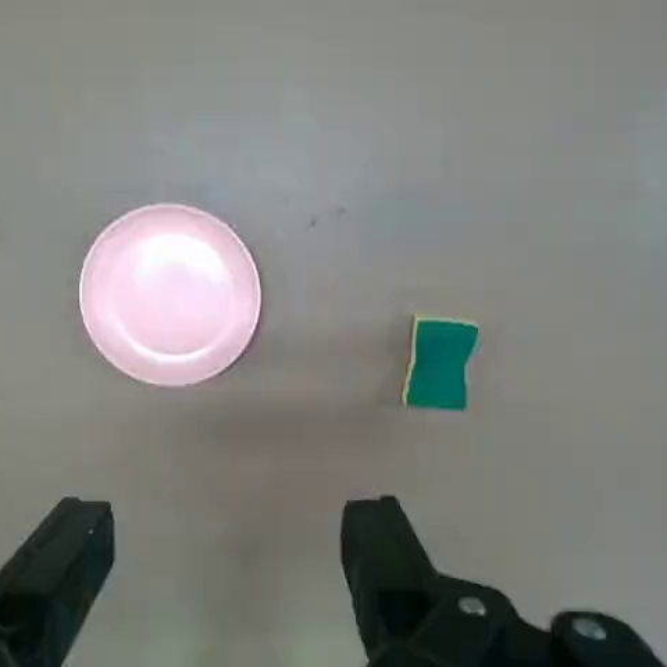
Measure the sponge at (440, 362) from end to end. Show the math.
True span ≈ 10.5 cm
Endpoints: (434, 408), (446, 318)
Span in the image = √((446 - 434)² + (408 - 318)²) = 91 px
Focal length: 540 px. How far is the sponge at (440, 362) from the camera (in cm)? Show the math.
Distance = focal length × true span / span in the image = 540 × 10.5 / 91 = 62.3 cm
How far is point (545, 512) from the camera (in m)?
0.65
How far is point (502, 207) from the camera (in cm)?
59.1
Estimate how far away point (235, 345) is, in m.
0.60
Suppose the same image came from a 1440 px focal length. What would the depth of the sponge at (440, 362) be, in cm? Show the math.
Distance = focal length × true span / span in the image = 1440 × 10.5 / 91 = 166.2 cm
